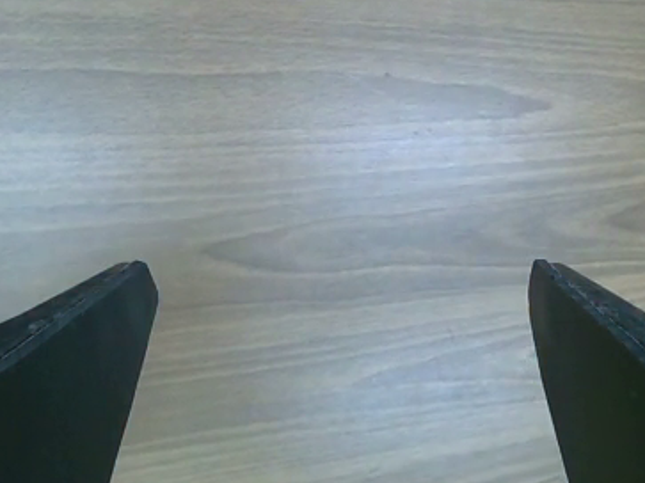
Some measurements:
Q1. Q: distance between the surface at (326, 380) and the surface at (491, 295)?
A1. 9.5 cm

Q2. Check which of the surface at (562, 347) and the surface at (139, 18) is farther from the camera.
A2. the surface at (139, 18)

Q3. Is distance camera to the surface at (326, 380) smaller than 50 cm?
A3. yes

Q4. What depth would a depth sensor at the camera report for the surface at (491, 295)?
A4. 35.1 cm

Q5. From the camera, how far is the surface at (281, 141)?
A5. 32.0 cm

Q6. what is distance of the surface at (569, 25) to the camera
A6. 36.1 cm

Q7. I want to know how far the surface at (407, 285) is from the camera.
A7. 33.9 cm

